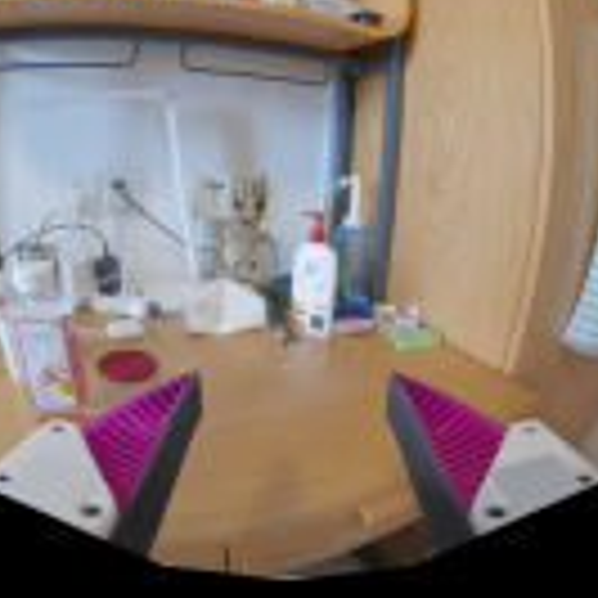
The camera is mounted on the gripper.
Tell me the distance from the viewpoint to the wooden desk seen at (x=258, y=397). Give it in centimetres. 47.6 centimetres
Tell me the distance from the viewpoint to the white bottle seen at (x=312, y=281). Give it in centimetres. 66.5 centimetres
Tell me the distance from the viewpoint to point (x=519, y=33). Give it in centimetres. 38.1 centimetres
